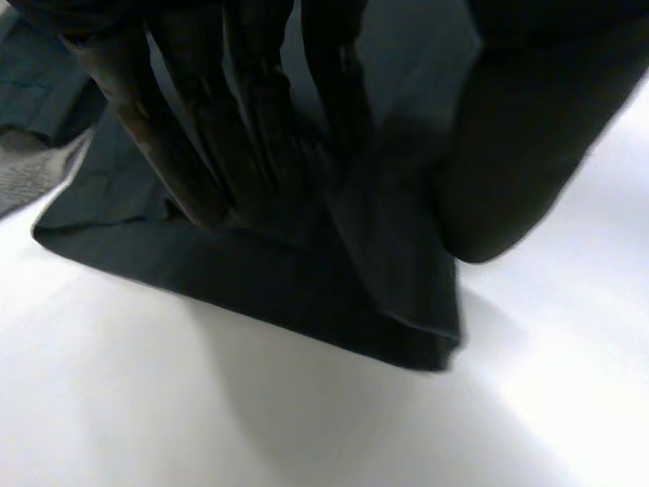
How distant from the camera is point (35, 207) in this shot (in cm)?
23.9

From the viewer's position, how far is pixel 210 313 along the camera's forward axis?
0.177 m

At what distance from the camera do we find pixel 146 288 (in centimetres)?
19.1

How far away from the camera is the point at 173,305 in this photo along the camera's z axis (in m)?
0.183

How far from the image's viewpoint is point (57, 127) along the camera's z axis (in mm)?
263
